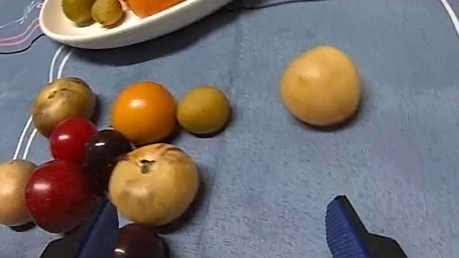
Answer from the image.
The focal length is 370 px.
**Question:** Suppose I flip the picture like a mirror. Where does the yellow round fruit @ (x=321, y=83) land relative to the cherry tomato @ (x=69, y=137): right or left?
A. right B. left
**Answer:** B

**Question:** If this photo were printed mirror-reversed across a two-page spread, which page would the cherry tomato @ (x=69, y=137) be on, right or left?
A. right B. left
**Answer:** A

